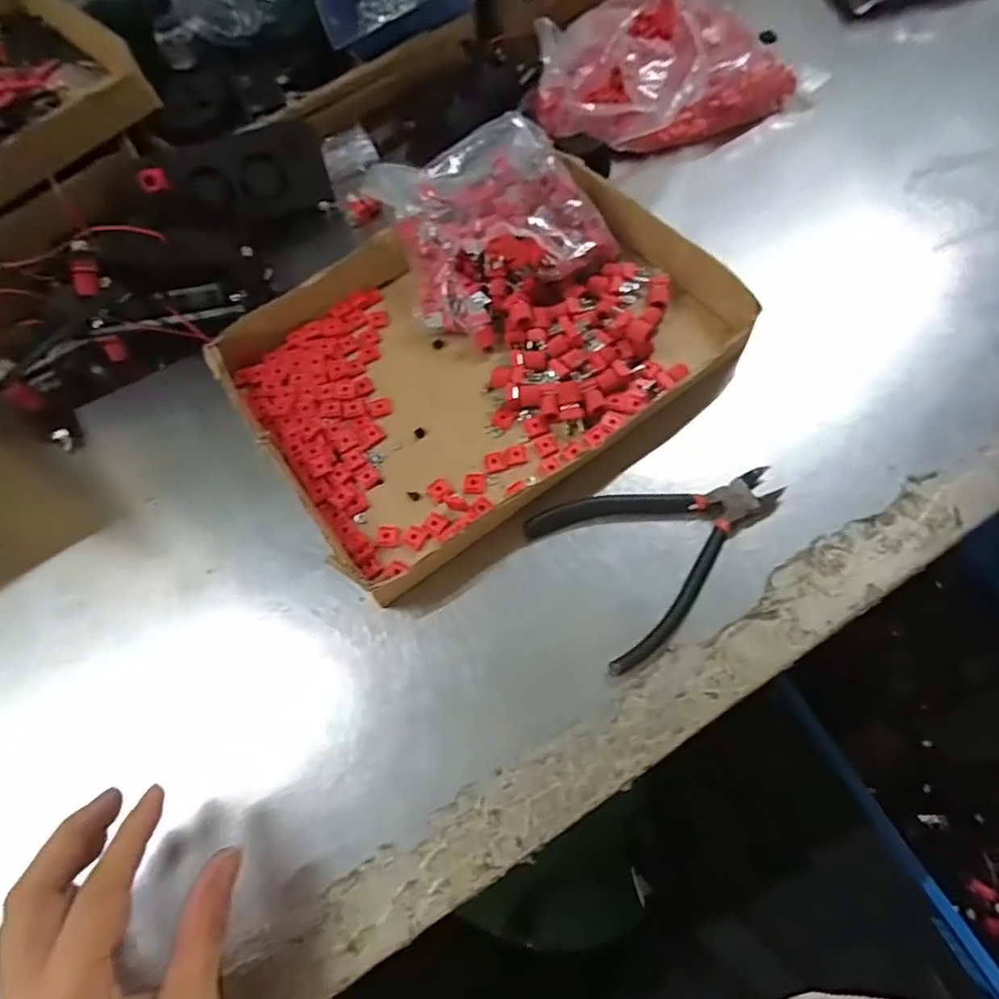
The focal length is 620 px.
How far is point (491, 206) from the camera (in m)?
0.414
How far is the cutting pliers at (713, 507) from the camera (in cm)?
36.3
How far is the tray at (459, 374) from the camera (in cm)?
42.3
